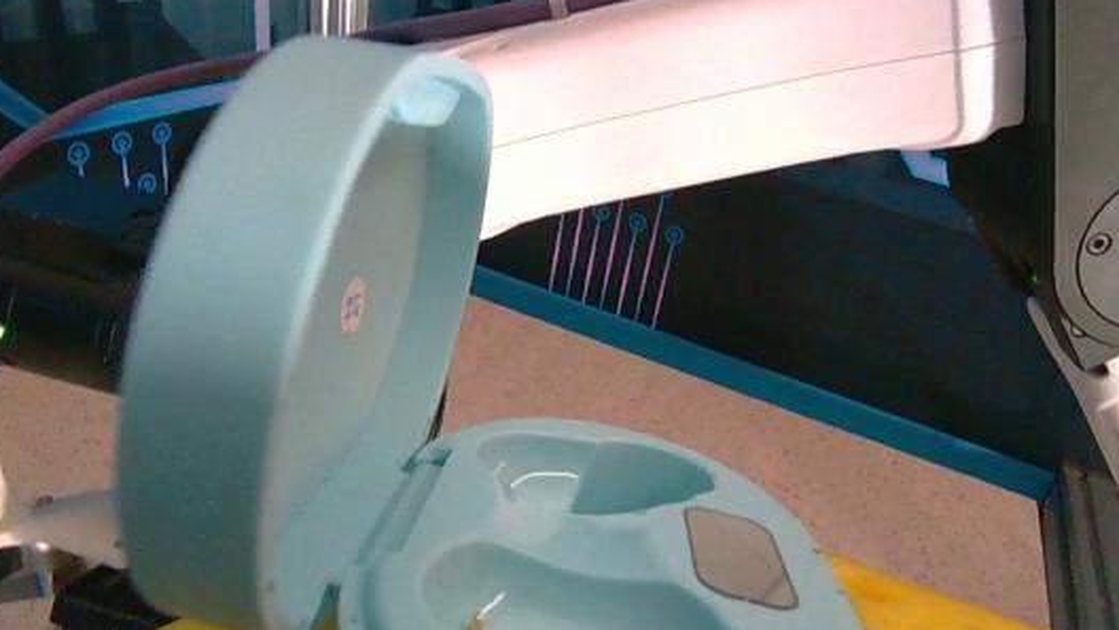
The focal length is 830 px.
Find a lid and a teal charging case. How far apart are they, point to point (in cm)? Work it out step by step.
Lid: pixel (310, 266), depth: about 5.7 cm
Teal charging case: pixel (583, 616), depth: about 7.0 cm
Difference across the image: about 3.5 cm
Depth difference = 7.0 - 5.7 = 1.3 cm
Total distance = sqrt(difference across the image^2 + depth difference^2) = sqrt(3.5^2 + 1.3^2) = 3.7 cm
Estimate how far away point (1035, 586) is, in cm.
54.2
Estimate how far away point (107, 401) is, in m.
0.556
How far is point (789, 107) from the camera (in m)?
0.225
